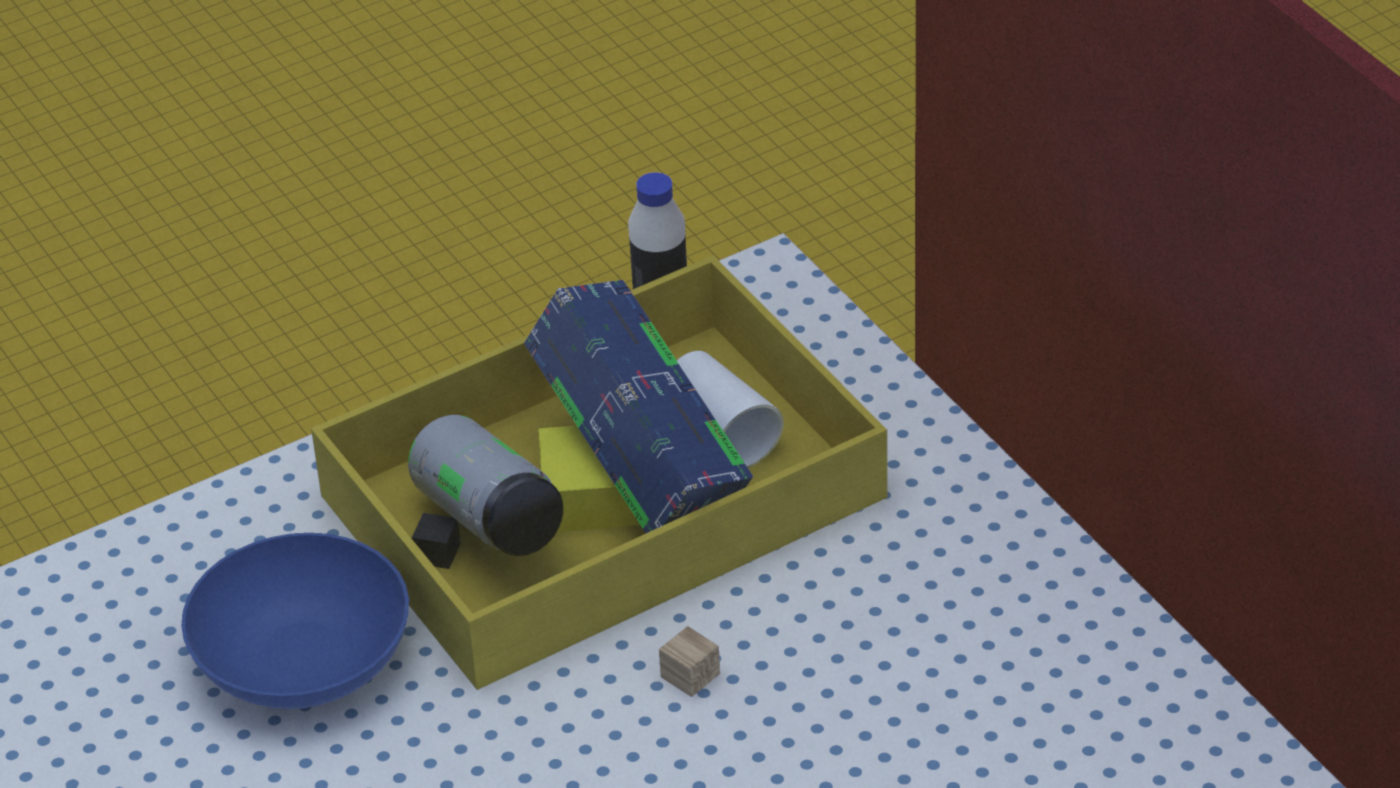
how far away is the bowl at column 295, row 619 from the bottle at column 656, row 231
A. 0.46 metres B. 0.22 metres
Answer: A
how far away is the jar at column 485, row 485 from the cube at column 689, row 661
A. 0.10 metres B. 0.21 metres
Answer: B
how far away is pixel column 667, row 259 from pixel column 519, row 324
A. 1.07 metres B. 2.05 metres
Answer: A
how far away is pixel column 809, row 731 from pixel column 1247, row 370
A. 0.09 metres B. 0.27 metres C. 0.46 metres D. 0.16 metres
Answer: C
